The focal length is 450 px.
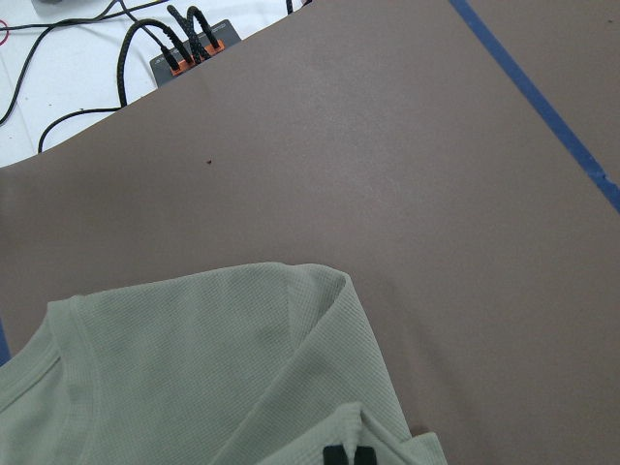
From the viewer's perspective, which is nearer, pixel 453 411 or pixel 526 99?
pixel 453 411

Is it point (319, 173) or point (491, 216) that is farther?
point (319, 173)

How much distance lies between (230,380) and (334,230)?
11.5 cm

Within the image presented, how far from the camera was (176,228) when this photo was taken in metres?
0.312

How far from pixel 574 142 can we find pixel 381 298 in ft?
0.527

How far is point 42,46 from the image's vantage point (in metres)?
0.514

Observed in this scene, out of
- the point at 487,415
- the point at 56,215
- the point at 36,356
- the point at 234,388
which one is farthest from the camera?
the point at 56,215

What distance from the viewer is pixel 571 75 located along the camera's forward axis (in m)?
0.301

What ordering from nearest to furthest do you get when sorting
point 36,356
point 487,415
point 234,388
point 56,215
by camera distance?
point 487,415 < point 234,388 < point 36,356 < point 56,215

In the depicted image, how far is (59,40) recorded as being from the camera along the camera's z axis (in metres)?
0.512

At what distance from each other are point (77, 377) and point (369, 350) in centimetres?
19.0

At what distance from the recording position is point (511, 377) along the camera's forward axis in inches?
10.09

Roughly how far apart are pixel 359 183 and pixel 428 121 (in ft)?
0.211

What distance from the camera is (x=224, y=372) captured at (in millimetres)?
279

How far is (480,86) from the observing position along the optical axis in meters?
0.308

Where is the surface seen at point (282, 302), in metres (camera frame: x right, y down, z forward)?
(-0.018, 0.046, 0.285)

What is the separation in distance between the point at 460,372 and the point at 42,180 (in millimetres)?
324

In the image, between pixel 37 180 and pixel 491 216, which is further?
pixel 37 180

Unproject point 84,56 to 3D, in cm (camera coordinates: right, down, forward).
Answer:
(-25.3, -19.5, 49.9)

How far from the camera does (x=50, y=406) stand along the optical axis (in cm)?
28.9

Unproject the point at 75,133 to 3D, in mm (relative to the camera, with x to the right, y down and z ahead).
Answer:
(-247, -103, 469)

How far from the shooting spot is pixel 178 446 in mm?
270

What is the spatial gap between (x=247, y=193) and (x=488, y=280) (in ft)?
0.548
